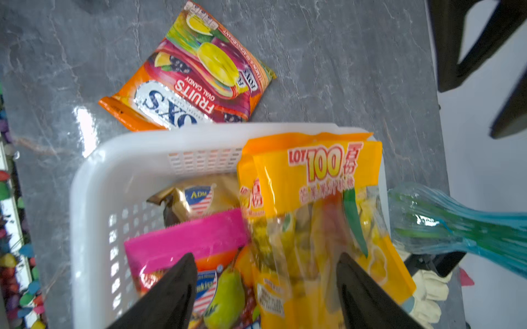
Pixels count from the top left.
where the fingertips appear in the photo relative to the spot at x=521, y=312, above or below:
above
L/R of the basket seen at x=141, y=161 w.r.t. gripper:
left
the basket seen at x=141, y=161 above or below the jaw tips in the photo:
above
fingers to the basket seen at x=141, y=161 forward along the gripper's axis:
2.0 inches
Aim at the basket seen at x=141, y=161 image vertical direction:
up
